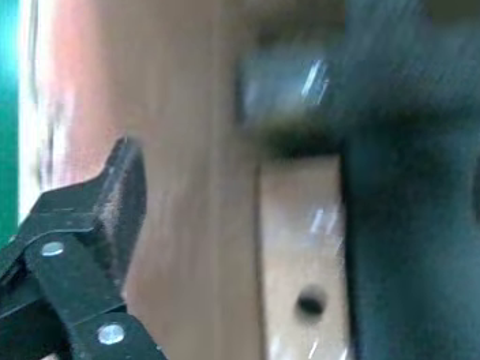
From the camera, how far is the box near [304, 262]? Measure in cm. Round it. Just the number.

35

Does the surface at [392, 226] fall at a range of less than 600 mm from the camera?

Yes.

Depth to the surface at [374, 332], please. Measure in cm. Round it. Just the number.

34

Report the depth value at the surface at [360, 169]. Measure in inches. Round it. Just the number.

13

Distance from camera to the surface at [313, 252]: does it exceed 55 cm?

No.

